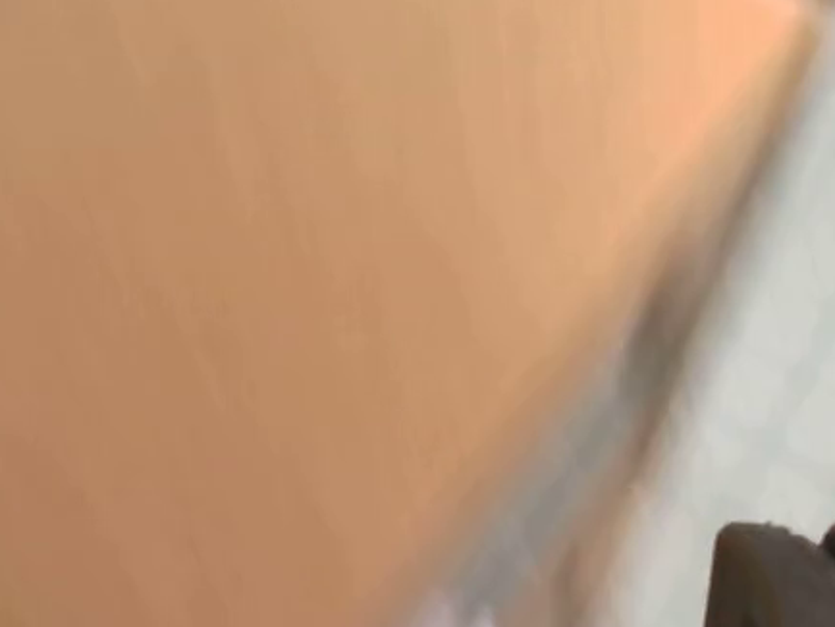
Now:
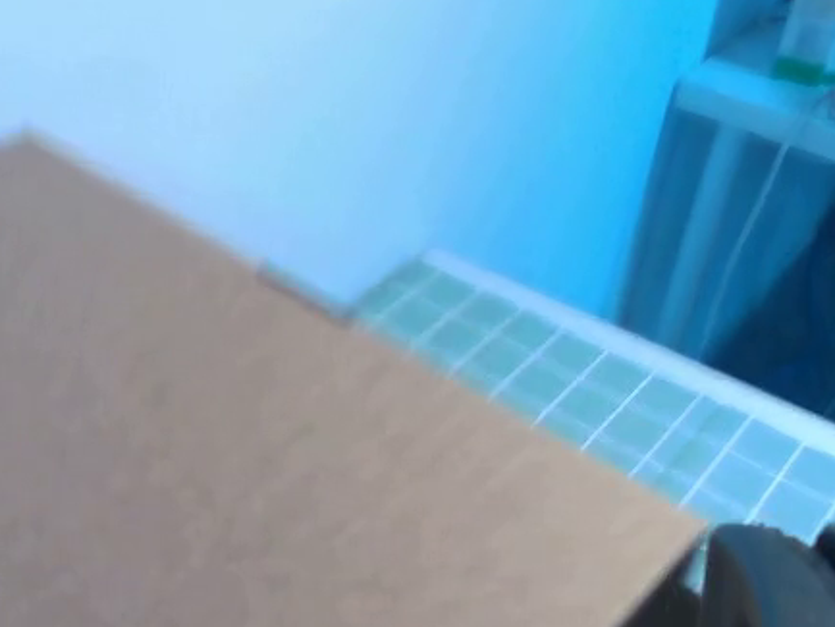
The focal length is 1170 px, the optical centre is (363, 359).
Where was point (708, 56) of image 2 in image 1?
out of view
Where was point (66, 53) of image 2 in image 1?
out of view
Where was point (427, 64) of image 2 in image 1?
out of view
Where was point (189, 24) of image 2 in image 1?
out of view
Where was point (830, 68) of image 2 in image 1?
out of view
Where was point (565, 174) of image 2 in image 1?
out of view
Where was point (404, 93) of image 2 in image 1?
out of view
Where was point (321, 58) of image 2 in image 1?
out of view
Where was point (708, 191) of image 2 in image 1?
out of view
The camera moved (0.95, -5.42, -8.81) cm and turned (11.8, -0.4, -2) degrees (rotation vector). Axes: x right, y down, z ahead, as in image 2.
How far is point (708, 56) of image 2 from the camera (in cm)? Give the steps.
In image 1: out of view, so can't triangulate
Estimated depth ≈ 125.8 cm
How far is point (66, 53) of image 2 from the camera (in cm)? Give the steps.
In image 1: out of view, so can't triangulate
Estimated depth ≈ 57.1 cm
